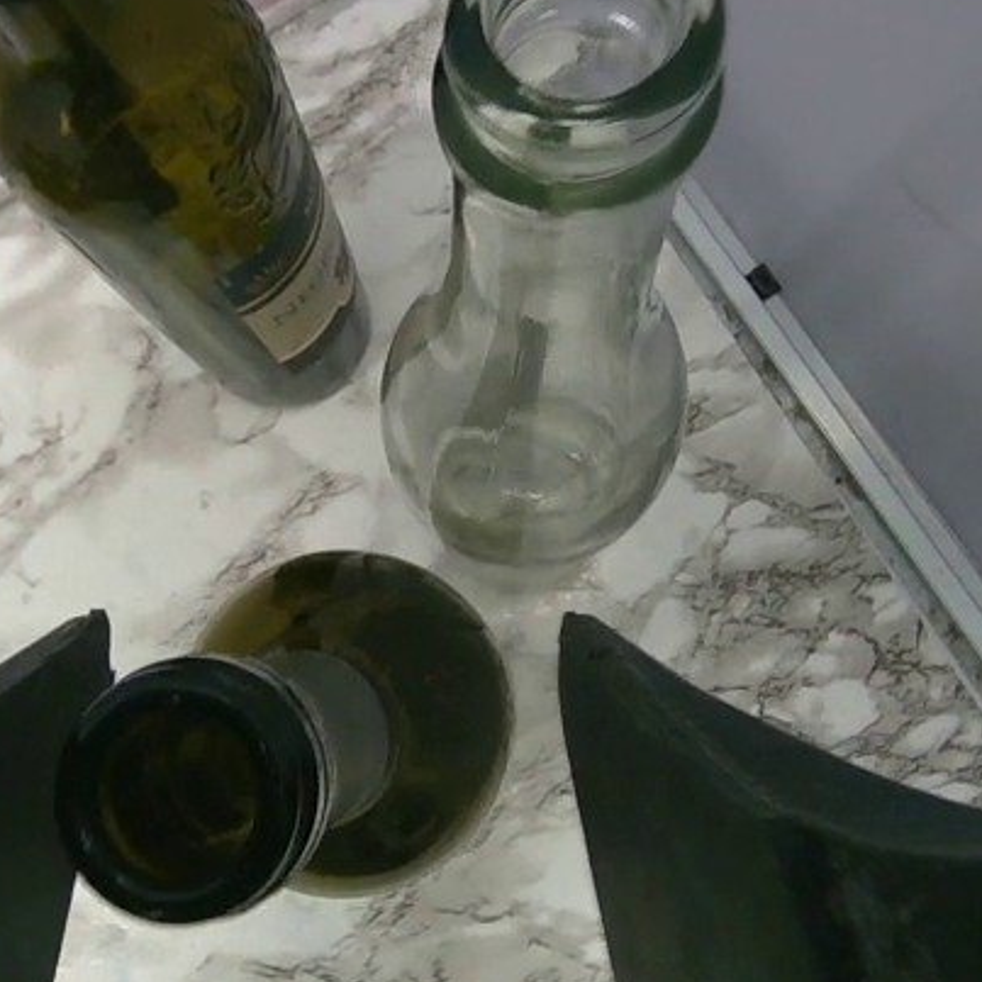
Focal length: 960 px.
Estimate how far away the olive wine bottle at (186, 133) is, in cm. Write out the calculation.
Actual size: about 7.0 cm
Opposite edges: (23, 197), (289, 94)
Apparent size = sqrt((289 - 23)^2 + (197 - 94)^2) = 285 px
Depth = focal length * actual size / apparent size = 960 * 7.0 / 285 = 23.6 cm
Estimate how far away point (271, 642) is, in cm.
19.9
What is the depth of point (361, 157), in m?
0.418
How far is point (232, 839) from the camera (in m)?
0.102
